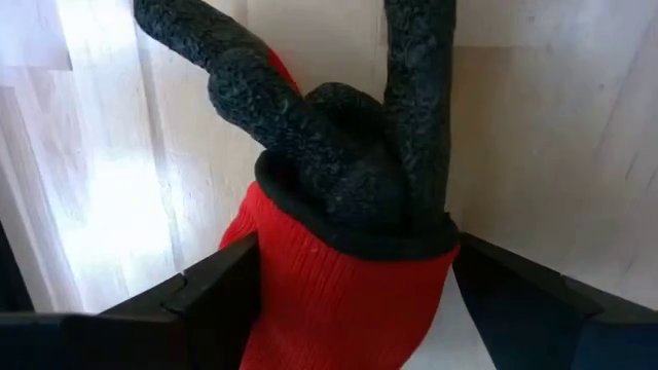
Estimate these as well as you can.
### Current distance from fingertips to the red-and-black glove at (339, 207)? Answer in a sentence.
Distance from the claw tips to the red-and-black glove at (339, 207) is estimated at 1.5 inches.

